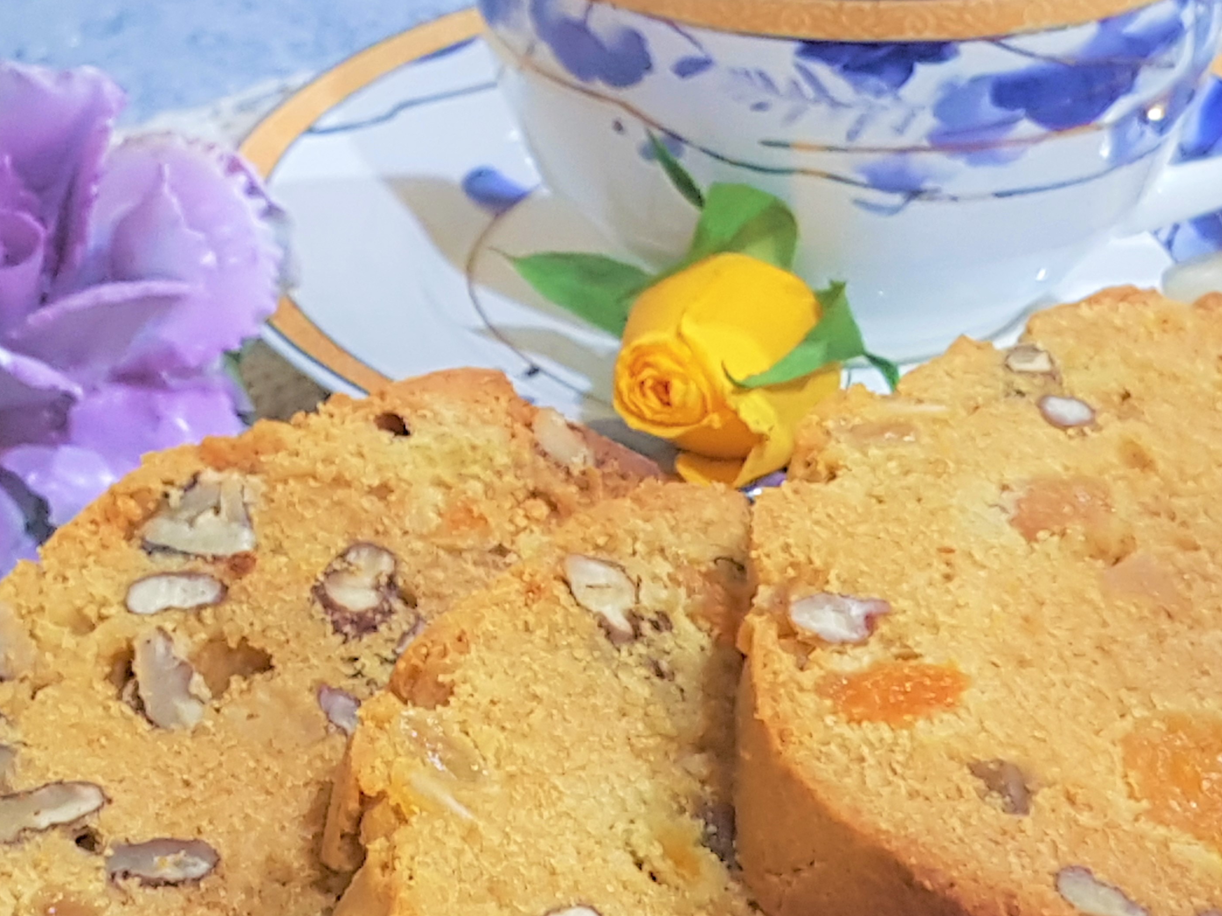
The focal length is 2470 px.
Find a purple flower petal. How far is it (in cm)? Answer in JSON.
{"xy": [119, 437], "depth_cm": 27.3}
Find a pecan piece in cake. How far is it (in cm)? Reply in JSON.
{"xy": [14, 815], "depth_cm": 23.5}
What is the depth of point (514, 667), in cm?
24.1
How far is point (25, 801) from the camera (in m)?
0.236
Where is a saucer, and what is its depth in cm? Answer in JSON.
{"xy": [478, 205], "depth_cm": 31.2}
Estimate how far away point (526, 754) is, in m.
0.236
